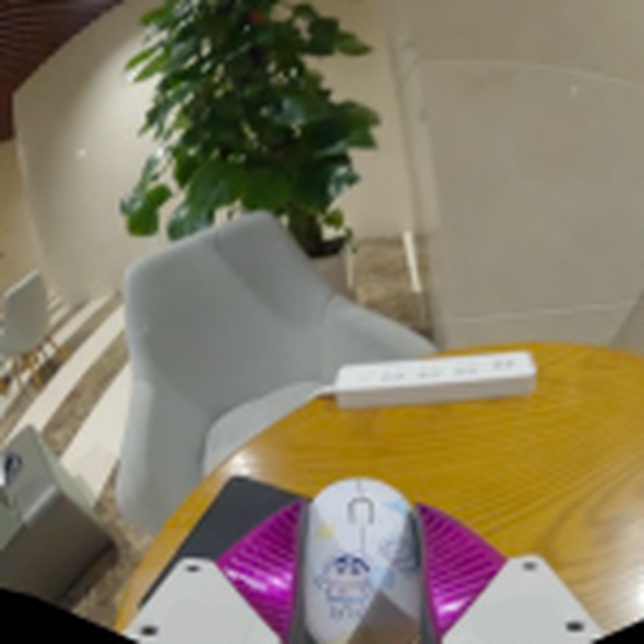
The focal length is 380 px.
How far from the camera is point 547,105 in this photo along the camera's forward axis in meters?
0.597

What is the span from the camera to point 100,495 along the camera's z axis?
1.373 meters

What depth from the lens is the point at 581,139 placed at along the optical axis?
2.019 feet

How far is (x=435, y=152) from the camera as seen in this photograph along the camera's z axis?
0.701 metres

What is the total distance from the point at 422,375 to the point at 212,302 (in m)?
0.690

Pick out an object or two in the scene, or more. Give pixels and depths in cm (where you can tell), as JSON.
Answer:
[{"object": "light grey armchair", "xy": [229, 349], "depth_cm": 97.7}, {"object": "white mouse", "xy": [354, 577]}, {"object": "tall leafy green plant", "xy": [251, 92], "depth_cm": 99.7}, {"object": "round wooden table", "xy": [594, 465], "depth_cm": 27.3}]

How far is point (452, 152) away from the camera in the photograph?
27.37 inches

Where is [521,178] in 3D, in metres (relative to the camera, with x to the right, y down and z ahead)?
(0.420, -0.328, 0.693)

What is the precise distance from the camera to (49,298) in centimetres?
426.5

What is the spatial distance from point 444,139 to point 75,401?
8.646ft

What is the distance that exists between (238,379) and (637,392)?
35.17 inches

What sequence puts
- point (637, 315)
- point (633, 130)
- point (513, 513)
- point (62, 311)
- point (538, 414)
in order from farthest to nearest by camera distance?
1. point (62, 311)
2. point (637, 315)
3. point (633, 130)
4. point (538, 414)
5. point (513, 513)

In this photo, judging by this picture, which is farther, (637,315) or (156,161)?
(156,161)

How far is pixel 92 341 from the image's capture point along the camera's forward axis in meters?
3.028

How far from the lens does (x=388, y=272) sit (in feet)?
9.661

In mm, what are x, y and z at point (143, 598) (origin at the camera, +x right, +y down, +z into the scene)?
(-183, 253, 252)

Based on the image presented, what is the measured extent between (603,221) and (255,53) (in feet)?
4.079

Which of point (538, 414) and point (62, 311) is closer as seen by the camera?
point (538, 414)
